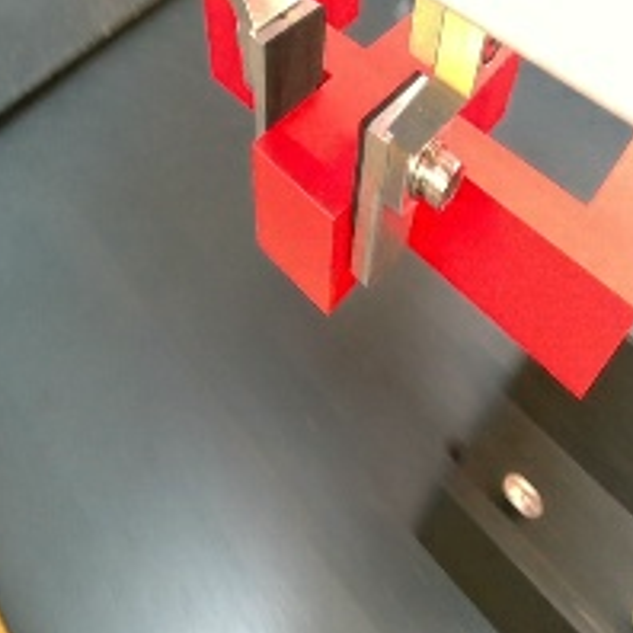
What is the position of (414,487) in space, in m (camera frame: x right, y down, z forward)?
(0.038, 0.050, 0.198)

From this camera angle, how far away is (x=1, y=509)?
7.58 inches

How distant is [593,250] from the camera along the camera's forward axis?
0.428 feet

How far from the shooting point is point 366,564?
0.186m

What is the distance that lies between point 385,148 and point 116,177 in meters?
0.192

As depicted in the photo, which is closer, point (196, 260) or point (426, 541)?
point (426, 541)

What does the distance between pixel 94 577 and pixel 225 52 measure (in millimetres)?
157

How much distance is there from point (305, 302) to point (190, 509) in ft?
0.281

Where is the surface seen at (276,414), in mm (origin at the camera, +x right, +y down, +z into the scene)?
(-17, 30, 209)

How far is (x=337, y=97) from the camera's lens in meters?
0.153

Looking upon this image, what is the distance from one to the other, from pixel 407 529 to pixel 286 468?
5.0 centimetres

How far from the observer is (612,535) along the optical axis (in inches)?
7.28

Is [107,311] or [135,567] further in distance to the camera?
[107,311]

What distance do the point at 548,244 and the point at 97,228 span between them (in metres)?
0.208

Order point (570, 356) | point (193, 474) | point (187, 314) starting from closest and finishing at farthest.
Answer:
point (570, 356), point (193, 474), point (187, 314)

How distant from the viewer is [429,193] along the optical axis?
0.120 metres

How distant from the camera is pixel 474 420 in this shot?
0.209 metres

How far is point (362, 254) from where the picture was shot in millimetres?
139

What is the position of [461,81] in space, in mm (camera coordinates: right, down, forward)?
(31, -38, 108)

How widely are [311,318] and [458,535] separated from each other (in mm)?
98

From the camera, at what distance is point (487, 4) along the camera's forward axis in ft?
0.233

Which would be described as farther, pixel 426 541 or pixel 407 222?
pixel 426 541

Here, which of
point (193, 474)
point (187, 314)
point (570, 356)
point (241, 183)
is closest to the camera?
point (570, 356)
